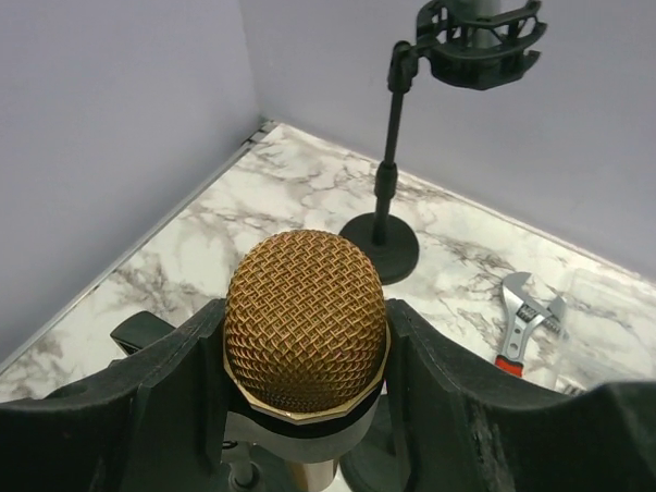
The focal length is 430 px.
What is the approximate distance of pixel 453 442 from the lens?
6.9cm

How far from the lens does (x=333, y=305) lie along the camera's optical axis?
0.345 feet

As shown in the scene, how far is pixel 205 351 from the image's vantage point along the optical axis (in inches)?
4.10

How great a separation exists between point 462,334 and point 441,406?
17.73 inches

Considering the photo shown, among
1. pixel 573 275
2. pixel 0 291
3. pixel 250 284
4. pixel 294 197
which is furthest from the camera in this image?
pixel 294 197

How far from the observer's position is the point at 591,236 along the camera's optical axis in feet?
1.813

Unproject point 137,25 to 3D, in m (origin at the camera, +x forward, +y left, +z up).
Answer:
(0.495, 0.221, 0.255)

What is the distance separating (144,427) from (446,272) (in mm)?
513

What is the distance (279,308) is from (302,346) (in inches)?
0.48

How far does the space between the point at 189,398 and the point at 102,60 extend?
50.5 cm

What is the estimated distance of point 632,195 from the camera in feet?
1.591

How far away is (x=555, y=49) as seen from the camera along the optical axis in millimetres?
427

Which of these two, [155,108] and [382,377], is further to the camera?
[155,108]

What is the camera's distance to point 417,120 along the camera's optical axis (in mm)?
588

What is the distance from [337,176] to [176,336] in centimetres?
56.5

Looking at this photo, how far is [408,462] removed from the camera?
108 mm

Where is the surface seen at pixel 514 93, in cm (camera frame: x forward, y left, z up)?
(48.5, -21.1, 17.3)

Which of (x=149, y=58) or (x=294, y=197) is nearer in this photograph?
(x=149, y=58)

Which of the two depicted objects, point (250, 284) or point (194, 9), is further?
point (194, 9)

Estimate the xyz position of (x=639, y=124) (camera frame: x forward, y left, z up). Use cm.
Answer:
(43.1, -31.6, 12.3)

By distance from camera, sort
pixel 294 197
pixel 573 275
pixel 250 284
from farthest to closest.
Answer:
pixel 294 197
pixel 573 275
pixel 250 284

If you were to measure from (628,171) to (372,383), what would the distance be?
49.5 centimetres

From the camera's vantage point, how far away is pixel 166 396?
8.0 centimetres
